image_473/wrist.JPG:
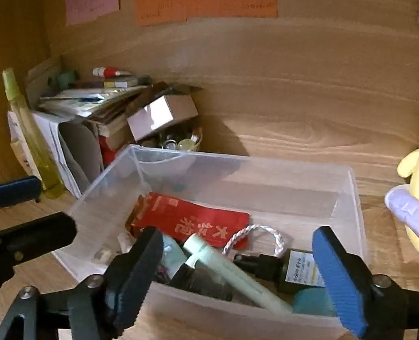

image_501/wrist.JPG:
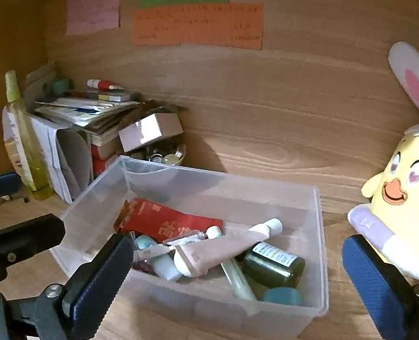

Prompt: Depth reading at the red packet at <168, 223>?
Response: 12.2 in.

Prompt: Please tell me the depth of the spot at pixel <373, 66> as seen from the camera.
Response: 9.9 in.

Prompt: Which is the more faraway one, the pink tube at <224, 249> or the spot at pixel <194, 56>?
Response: The spot at pixel <194, 56>.

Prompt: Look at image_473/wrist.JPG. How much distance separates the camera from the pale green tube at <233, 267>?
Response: 7.6 in.

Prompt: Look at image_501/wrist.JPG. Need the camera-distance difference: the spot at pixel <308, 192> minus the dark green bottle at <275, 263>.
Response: 2.2 in.

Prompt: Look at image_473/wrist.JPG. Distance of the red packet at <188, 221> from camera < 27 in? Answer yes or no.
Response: Yes.

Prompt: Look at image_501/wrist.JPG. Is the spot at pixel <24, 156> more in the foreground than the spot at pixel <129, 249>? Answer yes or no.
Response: No.

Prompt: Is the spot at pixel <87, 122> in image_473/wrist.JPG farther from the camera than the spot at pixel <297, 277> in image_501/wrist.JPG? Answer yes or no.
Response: Yes.

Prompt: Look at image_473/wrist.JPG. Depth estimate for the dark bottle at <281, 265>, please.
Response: 7.5 in.

